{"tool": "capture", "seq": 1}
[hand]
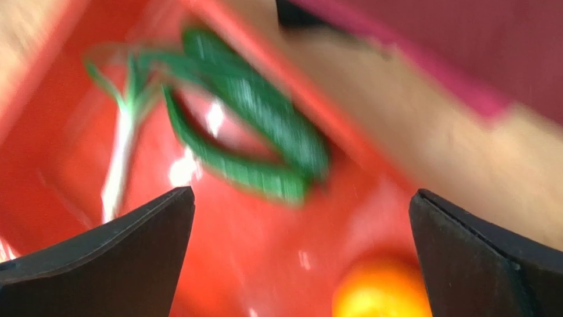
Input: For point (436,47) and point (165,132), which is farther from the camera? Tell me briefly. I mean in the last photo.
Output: Point (165,132) lies farther out.
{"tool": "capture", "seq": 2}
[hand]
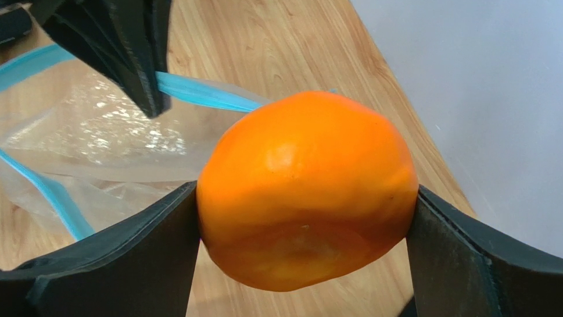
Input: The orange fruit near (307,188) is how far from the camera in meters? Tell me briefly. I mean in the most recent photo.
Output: Close to 0.106 metres.
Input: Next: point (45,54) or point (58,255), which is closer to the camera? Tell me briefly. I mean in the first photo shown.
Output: Should be point (58,255).
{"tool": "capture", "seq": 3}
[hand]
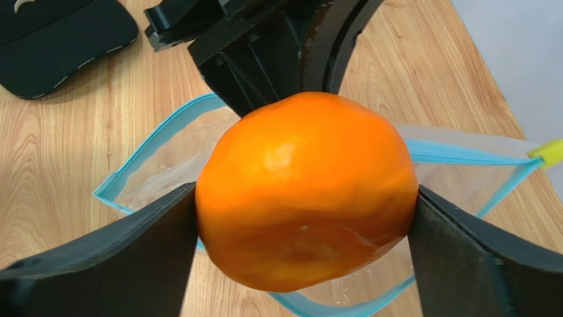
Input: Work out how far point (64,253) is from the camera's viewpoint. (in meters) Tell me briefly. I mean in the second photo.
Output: 0.088 metres or so.
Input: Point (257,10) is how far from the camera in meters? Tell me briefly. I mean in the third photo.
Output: Its depth is about 0.138 metres.
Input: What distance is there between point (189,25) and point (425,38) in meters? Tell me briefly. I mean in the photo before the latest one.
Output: It comes to 0.304 metres.
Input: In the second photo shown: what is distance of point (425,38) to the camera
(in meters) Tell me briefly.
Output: About 0.404 metres.
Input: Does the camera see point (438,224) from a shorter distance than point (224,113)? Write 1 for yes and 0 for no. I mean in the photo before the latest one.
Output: 1
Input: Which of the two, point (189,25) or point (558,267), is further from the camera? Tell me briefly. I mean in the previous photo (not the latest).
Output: Point (189,25) is further away.
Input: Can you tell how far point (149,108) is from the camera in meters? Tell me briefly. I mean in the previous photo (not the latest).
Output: About 0.241 metres from the camera.
